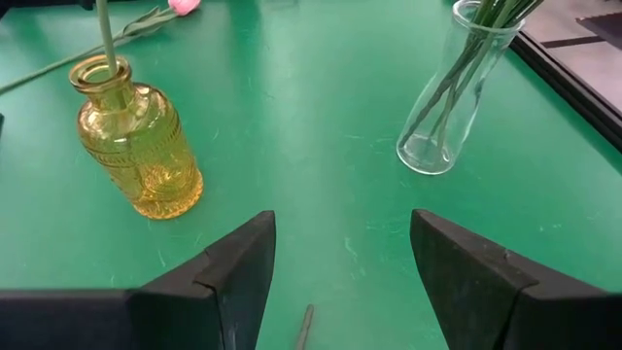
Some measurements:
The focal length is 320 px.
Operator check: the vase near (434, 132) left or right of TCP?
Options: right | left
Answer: right
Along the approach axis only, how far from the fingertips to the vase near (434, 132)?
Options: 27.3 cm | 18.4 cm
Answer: 18.4 cm
